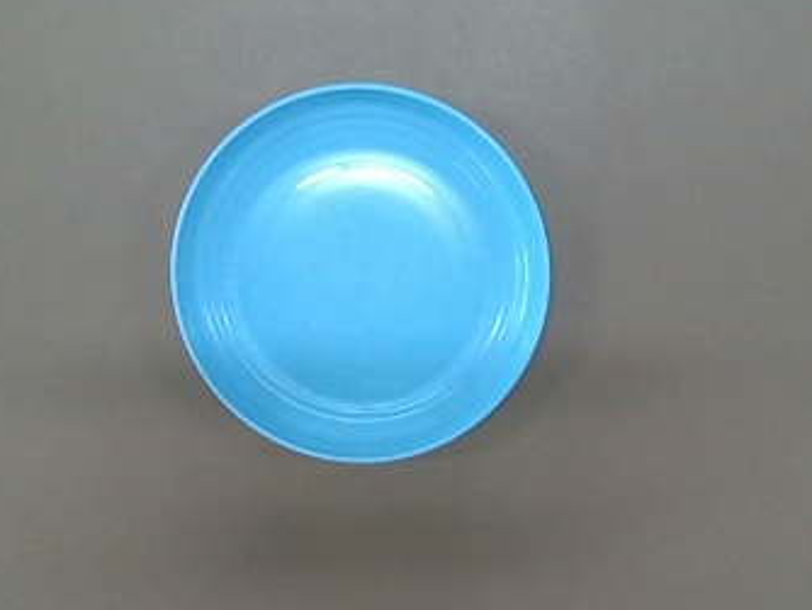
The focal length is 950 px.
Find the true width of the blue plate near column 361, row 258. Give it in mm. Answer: Somewhere near 196 millimeters.
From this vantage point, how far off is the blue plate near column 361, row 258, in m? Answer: Roughly 0.506 meters.
